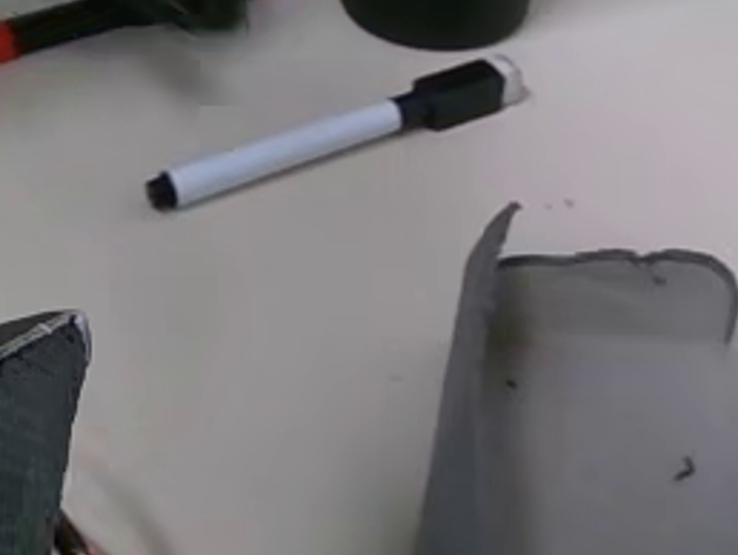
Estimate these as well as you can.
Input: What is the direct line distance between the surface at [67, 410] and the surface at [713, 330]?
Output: approx 17.5 centimetres
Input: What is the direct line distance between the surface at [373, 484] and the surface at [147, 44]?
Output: approx 16.6 centimetres
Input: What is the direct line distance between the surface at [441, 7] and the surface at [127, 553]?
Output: approx 18.5 centimetres
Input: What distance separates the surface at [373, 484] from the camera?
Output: I'd estimate 21.1 centimetres.
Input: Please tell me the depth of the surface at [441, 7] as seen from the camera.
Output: The depth is 31.9 centimetres.
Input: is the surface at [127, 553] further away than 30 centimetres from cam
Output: No
